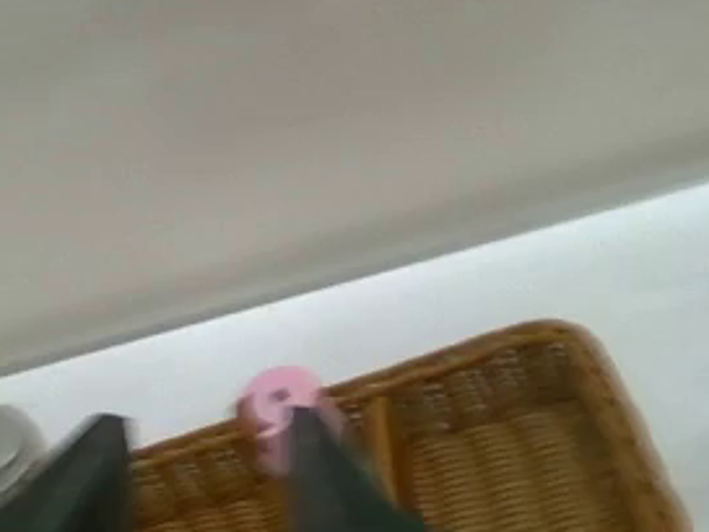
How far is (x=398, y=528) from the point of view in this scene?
0.098 m

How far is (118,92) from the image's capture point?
708mm

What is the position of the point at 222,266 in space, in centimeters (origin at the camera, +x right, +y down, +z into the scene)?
(-10.6, 0.0, 81.0)

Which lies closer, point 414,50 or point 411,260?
point 414,50

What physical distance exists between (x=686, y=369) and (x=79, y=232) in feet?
1.502

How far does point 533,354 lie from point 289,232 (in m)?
0.267

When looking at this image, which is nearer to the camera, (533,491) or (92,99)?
(533,491)

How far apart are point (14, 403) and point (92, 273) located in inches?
4.88

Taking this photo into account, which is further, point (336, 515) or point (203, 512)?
point (203, 512)

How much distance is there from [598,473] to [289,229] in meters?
0.323

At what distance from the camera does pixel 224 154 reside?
29.10 inches

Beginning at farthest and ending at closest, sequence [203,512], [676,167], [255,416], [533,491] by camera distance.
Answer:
[676,167], [203,512], [533,491], [255,416]

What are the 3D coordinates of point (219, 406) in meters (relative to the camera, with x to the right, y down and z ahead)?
(-0.096, 0.099, 0.715)

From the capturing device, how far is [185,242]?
2.617 ft

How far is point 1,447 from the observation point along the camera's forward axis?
51.1cm

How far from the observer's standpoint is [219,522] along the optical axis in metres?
0.619

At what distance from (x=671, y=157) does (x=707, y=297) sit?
134mm

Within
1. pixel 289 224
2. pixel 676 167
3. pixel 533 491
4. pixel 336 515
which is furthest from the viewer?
pixel 289 224

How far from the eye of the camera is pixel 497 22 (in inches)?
26.18

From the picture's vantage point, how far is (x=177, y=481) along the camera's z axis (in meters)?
0.620

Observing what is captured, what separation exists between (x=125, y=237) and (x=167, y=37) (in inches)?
7.20

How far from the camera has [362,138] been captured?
2.384ft

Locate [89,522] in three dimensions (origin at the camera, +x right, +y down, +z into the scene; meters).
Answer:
(-0.027, 0.026, 0.100)
